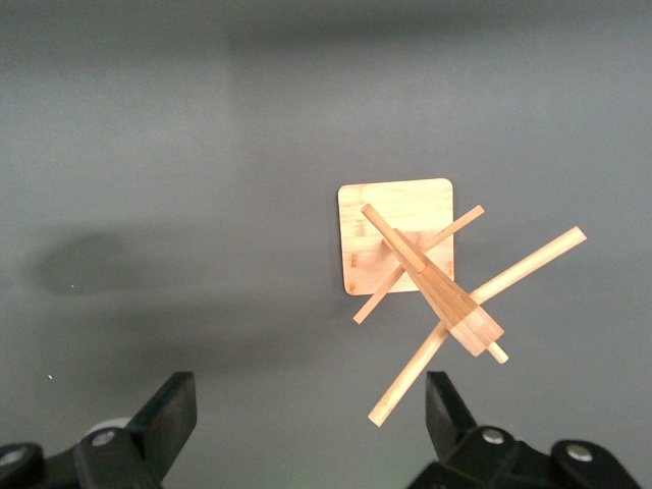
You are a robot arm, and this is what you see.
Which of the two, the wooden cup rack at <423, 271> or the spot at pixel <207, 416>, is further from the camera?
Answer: the spot at pixel <207, 416>
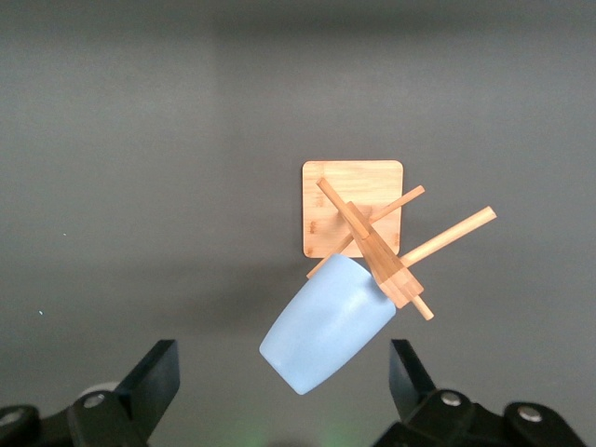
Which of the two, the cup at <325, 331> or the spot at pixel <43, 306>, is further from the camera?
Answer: the spot at pixel <43, 306>
